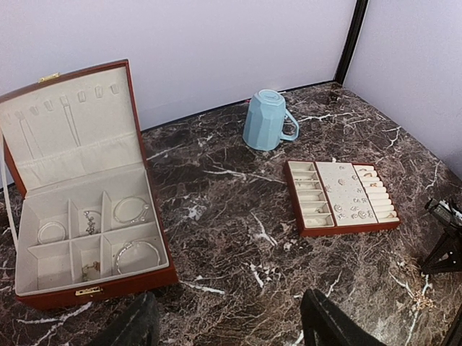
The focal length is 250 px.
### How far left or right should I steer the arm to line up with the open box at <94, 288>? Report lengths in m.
0.163 m to the left

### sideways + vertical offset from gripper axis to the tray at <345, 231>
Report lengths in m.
0.200 m to the right and 0.156 m down

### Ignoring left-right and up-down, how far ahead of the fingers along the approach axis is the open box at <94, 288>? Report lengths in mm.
109 mm

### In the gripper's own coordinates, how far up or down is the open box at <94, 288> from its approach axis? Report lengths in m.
0.143 m down

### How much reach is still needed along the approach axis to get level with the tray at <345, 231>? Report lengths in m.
0.247 m

